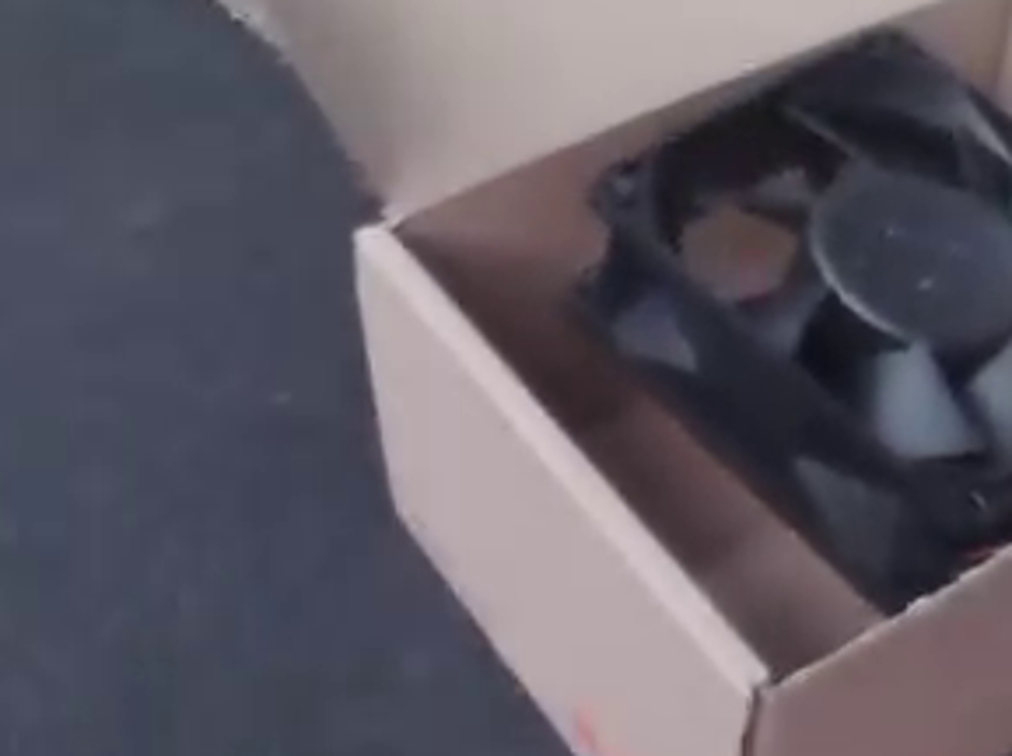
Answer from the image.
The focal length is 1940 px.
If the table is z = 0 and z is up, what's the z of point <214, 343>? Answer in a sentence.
It's 0.0 inches up.
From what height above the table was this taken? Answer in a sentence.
The camera is at 13.5 inches.
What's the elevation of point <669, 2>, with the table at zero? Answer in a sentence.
It's 3.9 inches up.
